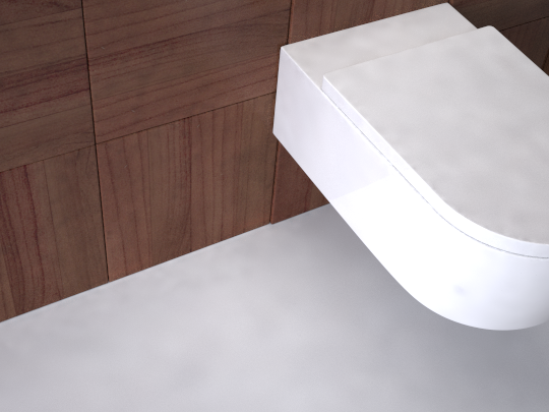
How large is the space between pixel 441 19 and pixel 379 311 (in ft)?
1.67

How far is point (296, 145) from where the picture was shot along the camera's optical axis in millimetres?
1452

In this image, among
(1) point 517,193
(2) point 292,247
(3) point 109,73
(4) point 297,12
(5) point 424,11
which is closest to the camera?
(1) point 517,193

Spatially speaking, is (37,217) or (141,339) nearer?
(37,217)

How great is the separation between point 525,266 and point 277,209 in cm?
62

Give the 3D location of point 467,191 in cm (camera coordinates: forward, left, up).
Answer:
(116, -25, 2)

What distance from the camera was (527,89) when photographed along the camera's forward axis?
1.33 meters

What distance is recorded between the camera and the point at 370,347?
4.96 feet

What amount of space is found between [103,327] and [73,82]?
17.6 inches

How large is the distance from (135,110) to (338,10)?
348 mm

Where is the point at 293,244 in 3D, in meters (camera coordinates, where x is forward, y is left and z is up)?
(1.66, -0.04, -0.07)

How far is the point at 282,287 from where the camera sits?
5.22 ft

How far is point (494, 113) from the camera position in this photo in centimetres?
128

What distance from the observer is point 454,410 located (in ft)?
4.71

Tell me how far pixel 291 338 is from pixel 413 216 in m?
0.40

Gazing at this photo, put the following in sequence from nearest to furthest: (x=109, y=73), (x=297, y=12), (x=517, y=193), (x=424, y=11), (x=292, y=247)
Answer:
(x=517, y=193) → (x=109, y=73) → (x=297, y=12) → (x=424, y=11) → (x=292, y=247)

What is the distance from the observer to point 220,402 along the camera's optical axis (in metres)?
1.42

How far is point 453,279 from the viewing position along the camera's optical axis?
3.93ft

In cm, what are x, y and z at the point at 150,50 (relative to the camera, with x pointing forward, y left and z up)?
(128, 17, 22)

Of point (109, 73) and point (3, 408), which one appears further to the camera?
point (3, 408)

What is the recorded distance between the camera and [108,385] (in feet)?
4.69

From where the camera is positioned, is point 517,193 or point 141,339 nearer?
point 517,193

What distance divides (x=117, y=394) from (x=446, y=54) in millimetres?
731
